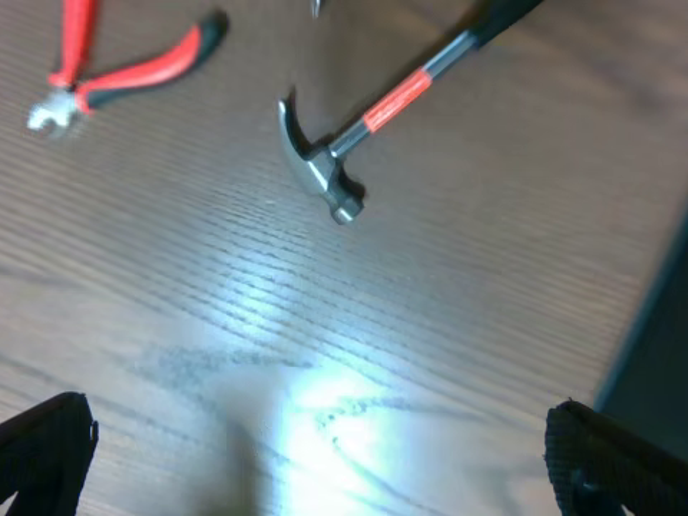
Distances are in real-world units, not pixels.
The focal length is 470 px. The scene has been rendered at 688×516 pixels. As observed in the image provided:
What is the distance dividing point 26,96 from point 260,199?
0.13 metres

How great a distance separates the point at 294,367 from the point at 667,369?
0.19 metres

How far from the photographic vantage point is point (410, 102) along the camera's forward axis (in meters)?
0.23

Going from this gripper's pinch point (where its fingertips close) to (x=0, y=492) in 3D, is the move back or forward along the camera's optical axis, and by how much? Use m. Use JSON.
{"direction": "back", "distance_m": 0.028}

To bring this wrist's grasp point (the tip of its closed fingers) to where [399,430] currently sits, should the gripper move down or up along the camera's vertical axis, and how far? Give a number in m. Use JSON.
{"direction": "down", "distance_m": 0.069}

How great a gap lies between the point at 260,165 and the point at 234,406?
144 mm

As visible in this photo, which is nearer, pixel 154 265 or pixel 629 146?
pixel 629 146

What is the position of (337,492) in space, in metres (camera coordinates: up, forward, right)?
(-0.148, 0.292, -0.004)

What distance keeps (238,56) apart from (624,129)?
19.0cm

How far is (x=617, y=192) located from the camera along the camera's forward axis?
23.8 centimetres

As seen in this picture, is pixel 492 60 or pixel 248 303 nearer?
pixel 492 60

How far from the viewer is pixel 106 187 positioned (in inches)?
9.59

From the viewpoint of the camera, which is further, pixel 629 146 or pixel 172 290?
pixel 172 290

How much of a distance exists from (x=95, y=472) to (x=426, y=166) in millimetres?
282

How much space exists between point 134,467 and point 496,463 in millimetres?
228

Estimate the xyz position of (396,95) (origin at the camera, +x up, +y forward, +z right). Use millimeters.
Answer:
(76, 218, 24)

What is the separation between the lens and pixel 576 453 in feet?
0.28

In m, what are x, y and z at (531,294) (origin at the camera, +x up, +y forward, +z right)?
(-0.020, 0.253, 0.100)

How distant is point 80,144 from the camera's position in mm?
238

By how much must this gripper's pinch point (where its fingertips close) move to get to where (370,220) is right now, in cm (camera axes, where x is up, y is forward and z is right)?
(5.4, 15.0, 1.9)

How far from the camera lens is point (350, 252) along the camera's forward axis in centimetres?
25.0

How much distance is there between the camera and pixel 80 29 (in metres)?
0.21

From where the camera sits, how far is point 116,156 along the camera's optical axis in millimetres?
239

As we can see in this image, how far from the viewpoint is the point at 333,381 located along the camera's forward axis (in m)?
0.27

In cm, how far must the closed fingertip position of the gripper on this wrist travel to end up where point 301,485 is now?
22.6
